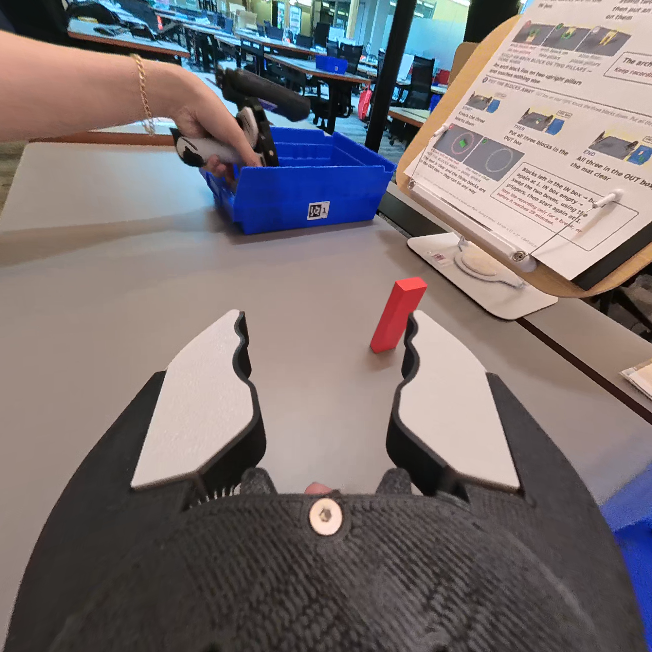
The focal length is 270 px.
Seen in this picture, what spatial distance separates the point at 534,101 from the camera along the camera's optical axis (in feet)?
1.049

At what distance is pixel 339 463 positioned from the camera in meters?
0.219

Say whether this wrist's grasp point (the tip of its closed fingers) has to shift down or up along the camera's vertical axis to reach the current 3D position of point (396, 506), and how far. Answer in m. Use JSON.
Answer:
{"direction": "down", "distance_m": 0.041}

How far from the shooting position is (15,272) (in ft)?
0.993

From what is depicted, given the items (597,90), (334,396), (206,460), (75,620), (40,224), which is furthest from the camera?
(40,224)

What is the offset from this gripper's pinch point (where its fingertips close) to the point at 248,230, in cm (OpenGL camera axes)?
(-12.1, 14.2, -28.1)

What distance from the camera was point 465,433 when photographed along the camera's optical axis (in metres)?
0.069

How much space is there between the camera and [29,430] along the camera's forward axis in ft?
0.656

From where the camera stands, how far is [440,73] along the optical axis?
4.763 metres

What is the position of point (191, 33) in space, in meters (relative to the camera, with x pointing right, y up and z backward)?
(-2.306, 5.010, -4.684)

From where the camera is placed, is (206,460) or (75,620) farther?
(206,460)

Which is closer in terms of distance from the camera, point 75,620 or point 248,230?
point 75,620

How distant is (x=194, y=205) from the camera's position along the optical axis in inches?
18.70

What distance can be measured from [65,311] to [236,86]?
341 millimetres

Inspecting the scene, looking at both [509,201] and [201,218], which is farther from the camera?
[201,218]

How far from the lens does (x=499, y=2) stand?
126.1cm

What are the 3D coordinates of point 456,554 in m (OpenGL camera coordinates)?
(0.022, -0.038, -0.045)

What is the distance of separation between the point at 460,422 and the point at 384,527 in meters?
0.035

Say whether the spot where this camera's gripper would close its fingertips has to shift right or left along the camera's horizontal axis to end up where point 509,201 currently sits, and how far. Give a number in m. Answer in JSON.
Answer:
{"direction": "right", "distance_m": 0.215}

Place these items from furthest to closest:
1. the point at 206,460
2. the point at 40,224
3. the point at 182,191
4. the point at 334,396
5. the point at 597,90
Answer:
the point at 182,191
the point at 40,224
the point at 597,90
the point at 334,396
the point at 206,460

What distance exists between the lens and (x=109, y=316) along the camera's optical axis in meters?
0.283

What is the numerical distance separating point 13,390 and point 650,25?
2.133ft

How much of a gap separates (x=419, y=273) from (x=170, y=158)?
0.592m

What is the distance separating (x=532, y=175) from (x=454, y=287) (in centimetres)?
16.4

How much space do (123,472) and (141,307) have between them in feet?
0.953

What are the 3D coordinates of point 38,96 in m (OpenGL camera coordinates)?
(-0.266, 0.211, -0.252)

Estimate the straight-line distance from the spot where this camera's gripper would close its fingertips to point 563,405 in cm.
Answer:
31.2
